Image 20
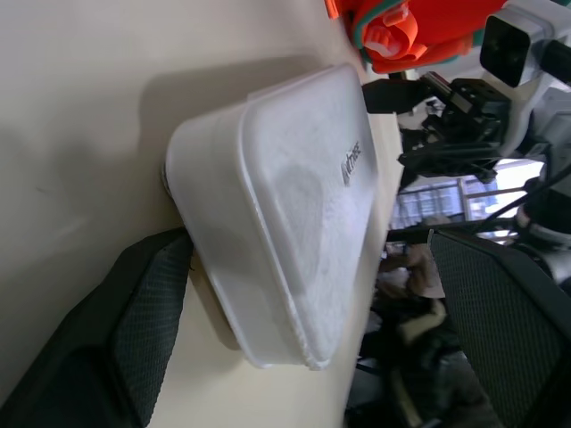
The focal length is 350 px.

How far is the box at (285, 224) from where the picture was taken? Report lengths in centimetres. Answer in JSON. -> {"answer_cm": 8.3}
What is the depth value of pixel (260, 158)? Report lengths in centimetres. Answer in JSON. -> {"answer_cm": 7.7}
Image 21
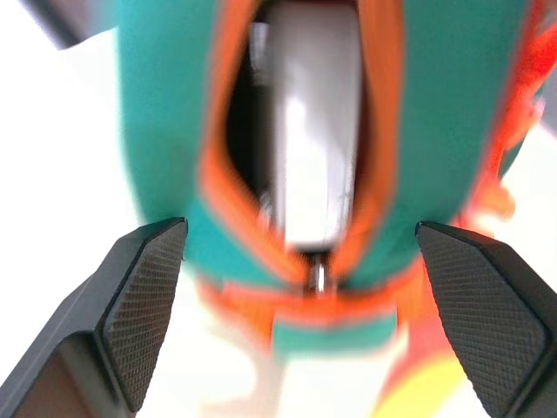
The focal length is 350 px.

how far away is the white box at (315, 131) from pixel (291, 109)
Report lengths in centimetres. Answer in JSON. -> {"answer_cm": 0.8}
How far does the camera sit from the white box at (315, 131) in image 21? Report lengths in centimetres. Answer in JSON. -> {"answer_cm": 8.4}
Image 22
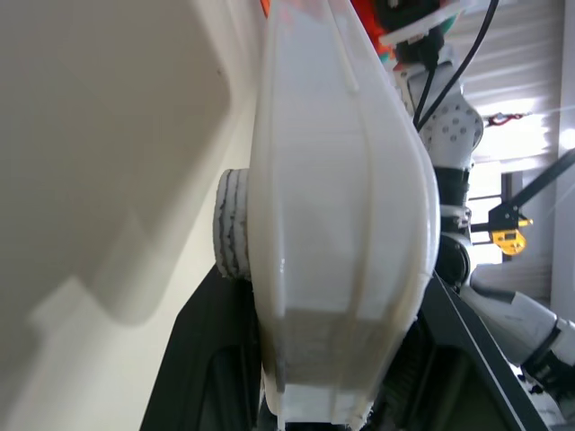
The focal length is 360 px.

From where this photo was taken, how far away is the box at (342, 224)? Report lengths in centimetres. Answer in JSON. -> {"answer_cm": 5.5}
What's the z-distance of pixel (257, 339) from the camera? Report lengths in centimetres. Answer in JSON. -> {"answer_cm": 6.5}
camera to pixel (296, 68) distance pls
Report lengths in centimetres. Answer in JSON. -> {"answer_cm": 6.9}
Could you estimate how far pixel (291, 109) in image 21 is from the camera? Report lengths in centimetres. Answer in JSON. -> {"answer_cm": 8.2}
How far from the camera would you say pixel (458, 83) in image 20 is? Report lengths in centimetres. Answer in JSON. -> {"answer_cm": 25.0}
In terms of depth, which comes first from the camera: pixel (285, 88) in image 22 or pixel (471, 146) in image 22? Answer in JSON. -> {"answer": "pixel (285, 88) in image 22"}
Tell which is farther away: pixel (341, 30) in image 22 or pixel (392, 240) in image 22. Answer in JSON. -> {"answer": "pixel (341, 30) in image 22"}
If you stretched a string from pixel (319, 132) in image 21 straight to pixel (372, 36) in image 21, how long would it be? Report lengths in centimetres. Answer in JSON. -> {"answer_cm": 2.4}
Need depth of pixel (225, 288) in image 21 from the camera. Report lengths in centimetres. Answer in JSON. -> {"answer_cm": 11.7}
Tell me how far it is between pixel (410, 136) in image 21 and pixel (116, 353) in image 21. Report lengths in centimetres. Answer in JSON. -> {"answer_cm": 7.8}
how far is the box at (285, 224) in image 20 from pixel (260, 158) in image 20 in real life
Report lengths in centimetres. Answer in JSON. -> {"answer_cm": 1.7}
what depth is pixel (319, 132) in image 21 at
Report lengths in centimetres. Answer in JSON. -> {"answer_cm": 8.4}
